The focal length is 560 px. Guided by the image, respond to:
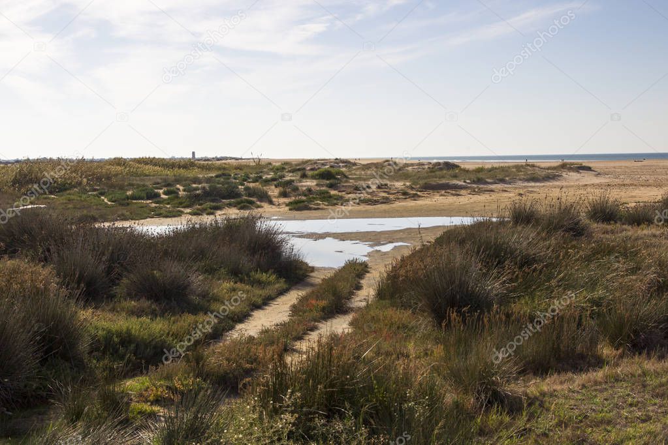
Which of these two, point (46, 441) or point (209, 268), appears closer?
point (46, 441)

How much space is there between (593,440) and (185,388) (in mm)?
4184

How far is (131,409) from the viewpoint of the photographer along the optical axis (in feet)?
18.8

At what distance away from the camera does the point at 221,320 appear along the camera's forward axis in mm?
9797

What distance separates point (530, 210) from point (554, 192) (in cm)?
1996

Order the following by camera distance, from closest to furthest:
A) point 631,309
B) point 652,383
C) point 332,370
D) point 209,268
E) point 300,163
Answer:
point 332,370
point 652,383
point 631,309
point 209,268
point 300,163

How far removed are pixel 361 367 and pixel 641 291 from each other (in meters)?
6.05

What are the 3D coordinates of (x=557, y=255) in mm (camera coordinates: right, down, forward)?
(4561, 672, 11320)

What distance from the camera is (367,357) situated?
561cm

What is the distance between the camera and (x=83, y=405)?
5.29 meters

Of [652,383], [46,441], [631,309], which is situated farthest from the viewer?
[631,309]

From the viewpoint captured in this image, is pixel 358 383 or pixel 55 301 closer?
pixel 358 383

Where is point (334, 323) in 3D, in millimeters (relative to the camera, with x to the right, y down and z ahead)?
(0, 1798, 9906)

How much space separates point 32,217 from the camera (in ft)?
42.2

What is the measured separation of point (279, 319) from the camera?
1030 centimetres

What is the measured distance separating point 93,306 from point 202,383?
4455 millimetres

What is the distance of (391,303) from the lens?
10.5 meters

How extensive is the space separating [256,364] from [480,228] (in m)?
7.15

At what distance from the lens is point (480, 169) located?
50719mm

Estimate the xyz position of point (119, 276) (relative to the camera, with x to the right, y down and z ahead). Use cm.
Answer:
(-441, 112, 1141)

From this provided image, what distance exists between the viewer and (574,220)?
14570 mm

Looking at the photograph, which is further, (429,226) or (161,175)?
(161,175)

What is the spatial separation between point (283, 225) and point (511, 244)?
46.8 feet
